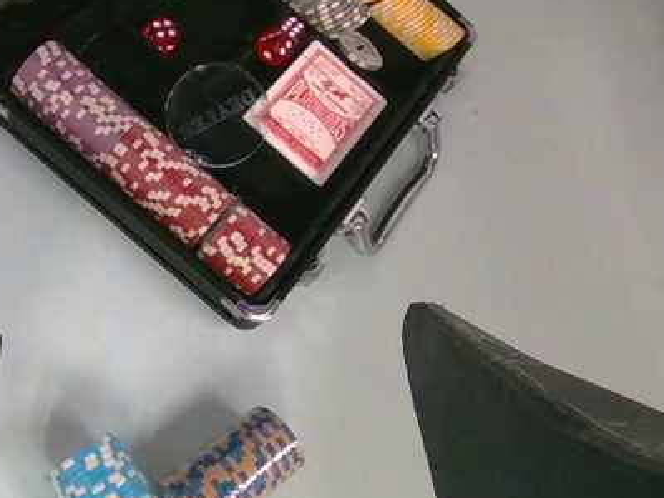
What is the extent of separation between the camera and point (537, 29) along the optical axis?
63.2cm

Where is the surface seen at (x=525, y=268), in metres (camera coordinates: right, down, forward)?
(0.132, 0.013, 0.533)

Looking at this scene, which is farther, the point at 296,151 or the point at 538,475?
the point at 296,151

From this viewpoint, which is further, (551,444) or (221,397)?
(221,397)

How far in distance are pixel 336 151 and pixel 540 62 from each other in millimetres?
248

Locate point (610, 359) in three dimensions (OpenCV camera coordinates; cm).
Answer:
(18.9, 7.6, 53.8)

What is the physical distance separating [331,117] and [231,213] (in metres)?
0.118

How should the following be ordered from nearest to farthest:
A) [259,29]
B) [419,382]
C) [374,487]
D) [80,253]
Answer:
1. [419,382]
2. [80,253]
3. [374,487]
4. [259,29]

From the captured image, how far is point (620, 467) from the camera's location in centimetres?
7.8

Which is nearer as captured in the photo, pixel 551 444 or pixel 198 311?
pixel 551 444

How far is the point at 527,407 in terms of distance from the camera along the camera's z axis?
98mm

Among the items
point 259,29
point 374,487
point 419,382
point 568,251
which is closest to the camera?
point 419,382

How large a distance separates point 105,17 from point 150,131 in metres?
0.096

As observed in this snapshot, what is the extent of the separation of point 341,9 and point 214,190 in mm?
177

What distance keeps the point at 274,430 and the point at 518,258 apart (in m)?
0.245

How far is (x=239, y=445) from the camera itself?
1.173ft

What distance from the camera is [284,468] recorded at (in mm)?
365

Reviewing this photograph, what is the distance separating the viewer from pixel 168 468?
371mm

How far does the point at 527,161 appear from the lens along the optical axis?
57.0 cm

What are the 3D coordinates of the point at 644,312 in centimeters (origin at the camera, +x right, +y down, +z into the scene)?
(22.4, 4.6, 57.0)

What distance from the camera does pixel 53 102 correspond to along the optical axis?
36.3 cm

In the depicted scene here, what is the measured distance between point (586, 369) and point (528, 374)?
44.6cm

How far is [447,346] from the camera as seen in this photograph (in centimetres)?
12.8
